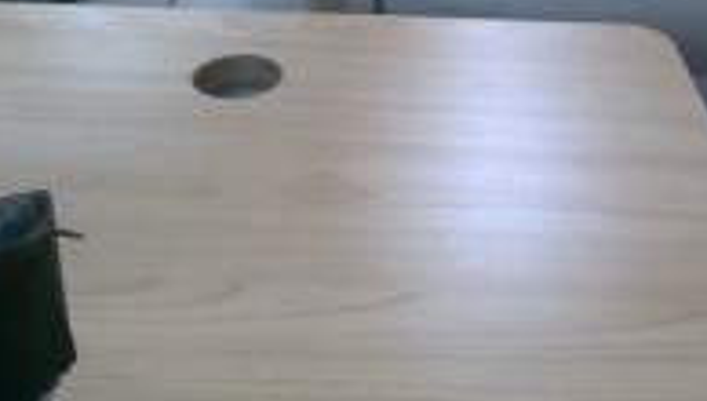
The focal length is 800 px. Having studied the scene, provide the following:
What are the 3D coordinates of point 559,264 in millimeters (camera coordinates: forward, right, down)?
(313, 82, 25)

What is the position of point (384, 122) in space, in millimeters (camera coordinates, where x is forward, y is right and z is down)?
(397, 16, -40)

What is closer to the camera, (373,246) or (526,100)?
(373,246)

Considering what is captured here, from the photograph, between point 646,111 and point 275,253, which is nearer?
point 275,253

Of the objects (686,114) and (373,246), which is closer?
(373,246)

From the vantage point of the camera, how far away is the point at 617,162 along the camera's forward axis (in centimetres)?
36.9

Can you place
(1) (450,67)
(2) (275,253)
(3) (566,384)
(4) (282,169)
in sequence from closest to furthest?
1. (3) (566,384)
2. (2) (275,253)
3. (4) (282,169)
4. (1) (450,67)

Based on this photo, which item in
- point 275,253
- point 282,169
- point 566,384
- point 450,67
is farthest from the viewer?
point 450,67

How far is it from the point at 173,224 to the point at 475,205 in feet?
0.422

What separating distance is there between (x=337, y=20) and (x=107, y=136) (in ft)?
0.562

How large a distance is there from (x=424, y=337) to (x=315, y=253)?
61mm

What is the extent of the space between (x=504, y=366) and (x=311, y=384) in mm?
66

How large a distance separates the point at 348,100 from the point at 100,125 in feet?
0.411

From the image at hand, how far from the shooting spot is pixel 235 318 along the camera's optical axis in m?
0.291

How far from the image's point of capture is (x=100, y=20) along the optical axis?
494 mm

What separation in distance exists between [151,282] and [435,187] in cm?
12.9

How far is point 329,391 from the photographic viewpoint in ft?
0.870

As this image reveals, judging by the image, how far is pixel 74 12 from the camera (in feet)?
1.652

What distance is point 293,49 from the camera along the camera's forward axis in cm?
46.0

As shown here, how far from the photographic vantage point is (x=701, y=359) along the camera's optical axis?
274mm

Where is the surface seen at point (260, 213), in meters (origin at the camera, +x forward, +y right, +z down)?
(0.340, -0.039, 0.005)

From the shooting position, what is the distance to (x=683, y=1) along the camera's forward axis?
2056 mm

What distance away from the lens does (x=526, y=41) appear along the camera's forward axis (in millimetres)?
467
